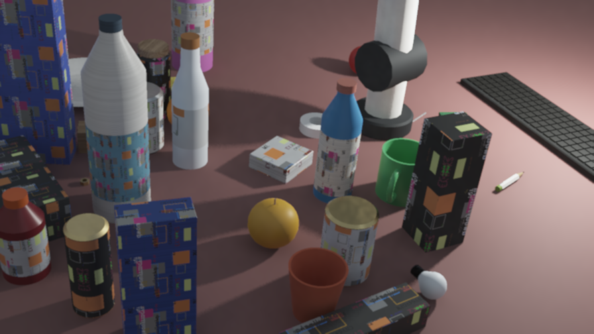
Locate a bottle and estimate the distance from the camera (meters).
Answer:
(189, 107), 1.144 meters

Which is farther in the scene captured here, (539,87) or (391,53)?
(539,87)

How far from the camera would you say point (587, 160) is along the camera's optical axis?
4.311 feet

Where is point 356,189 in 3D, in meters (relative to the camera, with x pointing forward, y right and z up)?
(1.200, 0.100, -0.039)

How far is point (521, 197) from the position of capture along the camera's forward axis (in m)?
1.223

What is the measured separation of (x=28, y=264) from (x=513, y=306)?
0.662 meters

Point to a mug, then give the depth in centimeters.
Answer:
[396,171], 112.1 centimeters

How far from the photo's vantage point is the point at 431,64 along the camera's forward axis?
165.9cm

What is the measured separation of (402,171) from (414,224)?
9.3cm

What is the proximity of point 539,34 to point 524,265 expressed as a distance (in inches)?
39.25

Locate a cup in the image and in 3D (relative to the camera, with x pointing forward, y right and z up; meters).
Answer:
[317, 274], at (0.954, 0.028, -0.145)

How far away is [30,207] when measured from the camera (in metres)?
0.913

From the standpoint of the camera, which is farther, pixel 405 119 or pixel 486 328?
pixel 405 119

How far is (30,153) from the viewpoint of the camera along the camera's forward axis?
1.090 metres

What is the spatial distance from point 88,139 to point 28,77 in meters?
0.179

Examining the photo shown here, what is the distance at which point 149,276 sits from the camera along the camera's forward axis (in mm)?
813

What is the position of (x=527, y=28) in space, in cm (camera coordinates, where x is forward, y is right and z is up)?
(191.2, 62.2, 37.5)

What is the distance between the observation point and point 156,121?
1.209m

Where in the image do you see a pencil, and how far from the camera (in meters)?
(508, 182), 1.241 meters

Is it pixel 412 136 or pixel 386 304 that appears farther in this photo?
pixel 412 136

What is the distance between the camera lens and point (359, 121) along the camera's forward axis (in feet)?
3.588
